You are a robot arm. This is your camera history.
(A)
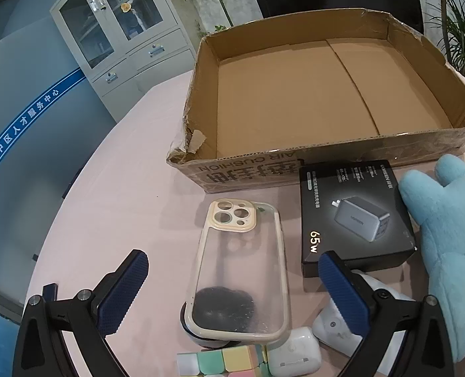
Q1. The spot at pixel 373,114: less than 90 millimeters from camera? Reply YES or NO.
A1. NO.

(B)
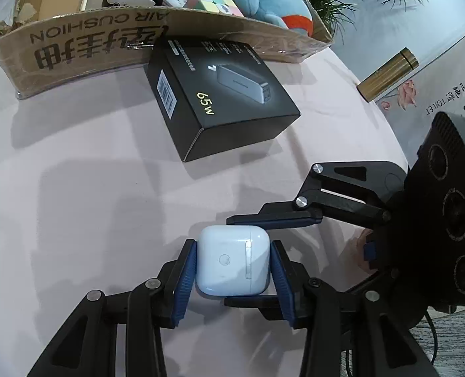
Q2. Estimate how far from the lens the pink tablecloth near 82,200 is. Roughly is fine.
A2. About 102 millimeters.

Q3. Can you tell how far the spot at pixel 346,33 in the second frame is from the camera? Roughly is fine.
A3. About 1123 millimeters.

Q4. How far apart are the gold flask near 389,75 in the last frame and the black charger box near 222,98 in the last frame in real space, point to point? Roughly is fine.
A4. About 561 millimeters.

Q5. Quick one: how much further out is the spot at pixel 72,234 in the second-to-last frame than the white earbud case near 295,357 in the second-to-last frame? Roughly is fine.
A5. About 276 millimeters.

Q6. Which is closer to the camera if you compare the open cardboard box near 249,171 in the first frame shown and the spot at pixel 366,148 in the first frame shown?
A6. The spot at pixel 366,148 in the first frame shown.

